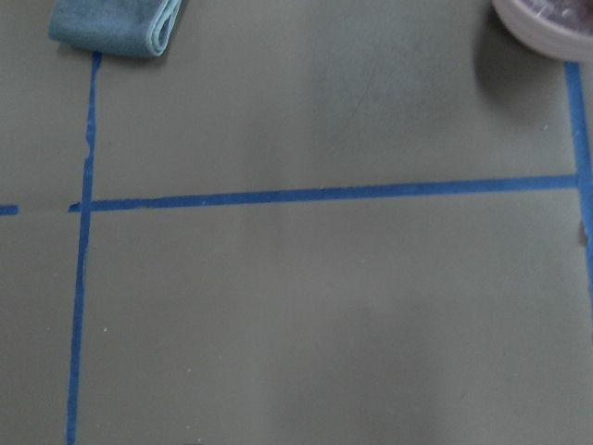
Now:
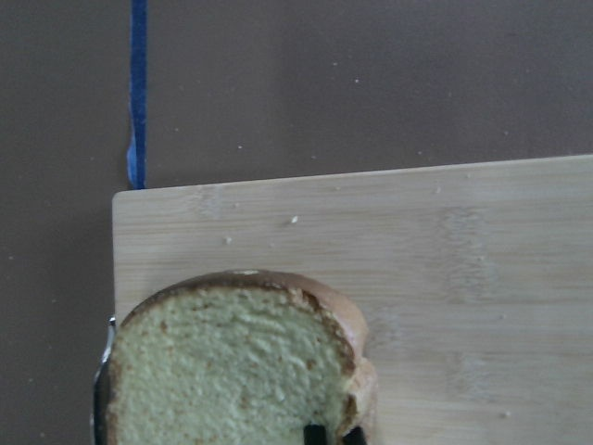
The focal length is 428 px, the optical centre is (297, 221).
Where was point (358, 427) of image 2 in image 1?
out of view
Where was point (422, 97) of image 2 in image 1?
out of view
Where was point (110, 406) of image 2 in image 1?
out of view
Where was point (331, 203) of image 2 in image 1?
out of view
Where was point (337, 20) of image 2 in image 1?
[188, 398]
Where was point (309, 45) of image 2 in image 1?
[172, 411]
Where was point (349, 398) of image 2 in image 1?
out of view
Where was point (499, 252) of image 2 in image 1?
out of view
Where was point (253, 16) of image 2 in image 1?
[140, 385]
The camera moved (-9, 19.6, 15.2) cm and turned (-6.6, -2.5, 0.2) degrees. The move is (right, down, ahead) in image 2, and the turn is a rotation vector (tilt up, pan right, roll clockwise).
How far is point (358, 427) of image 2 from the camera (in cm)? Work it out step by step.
Match in image 1: out of view, so can't triangulate
Depth by eye ≈ 13.1 cm
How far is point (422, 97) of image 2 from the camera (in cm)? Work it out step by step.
Match in image 1: out of view, so can't triangulate
Depth by eye ≈ 19.3 cm
